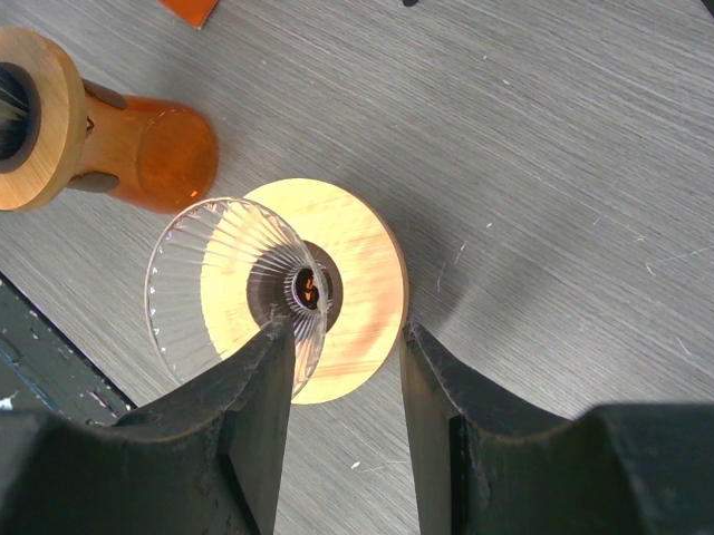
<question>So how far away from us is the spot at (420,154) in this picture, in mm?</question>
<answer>328 mm</answer>
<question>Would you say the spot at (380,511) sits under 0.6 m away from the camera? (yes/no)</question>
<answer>yes</answer>
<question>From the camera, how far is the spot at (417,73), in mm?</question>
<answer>327 mm</answer>
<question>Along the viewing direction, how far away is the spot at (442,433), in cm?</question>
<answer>7.7 cm</answer>
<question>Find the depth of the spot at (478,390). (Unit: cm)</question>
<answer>9.0 cm</answer>
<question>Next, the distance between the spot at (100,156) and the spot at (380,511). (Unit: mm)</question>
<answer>302 mm</answer>
